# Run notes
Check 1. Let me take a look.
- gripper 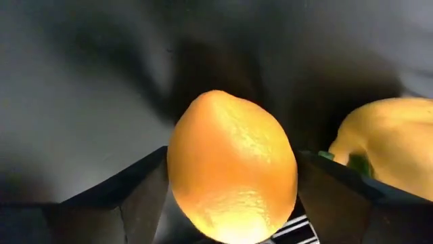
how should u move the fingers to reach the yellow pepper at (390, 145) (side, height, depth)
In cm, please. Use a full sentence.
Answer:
To touch the yellow pepper at (390, 145), the robot must shift its gripper 7 centimetres right, 1 centimetre up and 0 centimetres back.
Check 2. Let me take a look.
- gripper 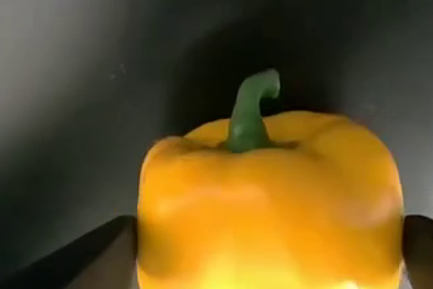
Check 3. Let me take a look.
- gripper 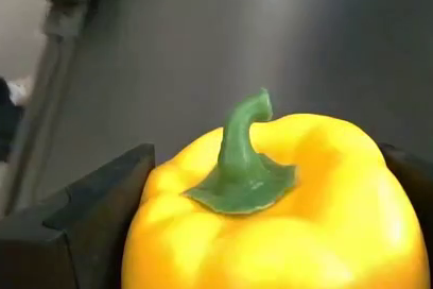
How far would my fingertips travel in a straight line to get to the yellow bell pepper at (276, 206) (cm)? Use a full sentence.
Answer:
The yellow bell pepper at (276, 206) sits 3 centimetres from the gripper's fingertips.
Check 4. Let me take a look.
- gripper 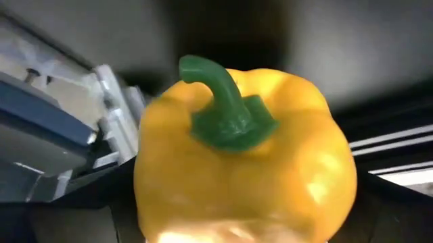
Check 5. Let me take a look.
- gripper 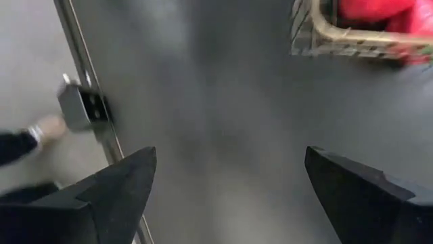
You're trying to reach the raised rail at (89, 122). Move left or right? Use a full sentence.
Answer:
Measured against the claw, the raised rail at (89, 122) lies left.
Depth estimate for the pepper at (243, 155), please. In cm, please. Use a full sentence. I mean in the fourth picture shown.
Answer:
In camera coordinates, the pepper at (243, 155) has a depth of 6 centimetres.
